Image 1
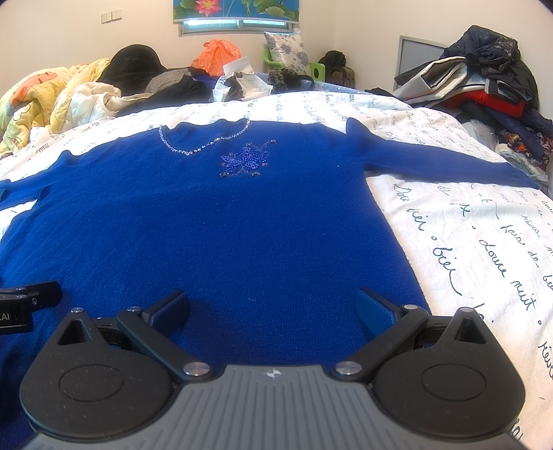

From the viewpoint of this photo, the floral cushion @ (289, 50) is 194.8 centimetres away.
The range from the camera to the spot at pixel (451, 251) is 18.4 centimetres.
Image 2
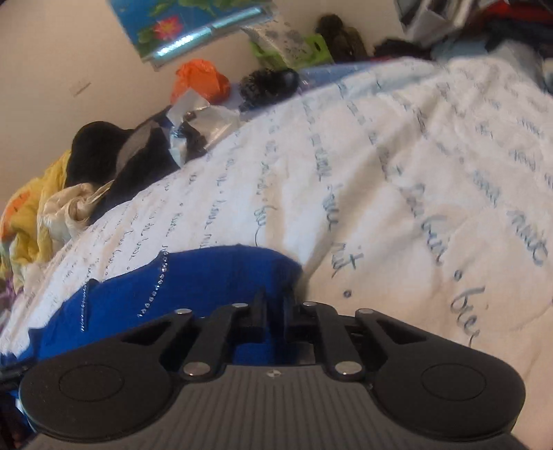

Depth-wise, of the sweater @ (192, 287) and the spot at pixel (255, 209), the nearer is the sweater @ (192, 287).
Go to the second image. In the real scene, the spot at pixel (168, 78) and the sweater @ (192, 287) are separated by 203.1 centimetres, point to point.
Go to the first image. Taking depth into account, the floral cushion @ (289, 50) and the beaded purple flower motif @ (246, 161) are 228.8 centimetres apart.
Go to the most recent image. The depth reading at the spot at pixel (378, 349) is 6.4 centimetres.
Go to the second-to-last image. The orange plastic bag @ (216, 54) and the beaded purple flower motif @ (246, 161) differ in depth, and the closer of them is the beaded purple flower motif.
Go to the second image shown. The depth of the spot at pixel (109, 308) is 24.6 centimetres.
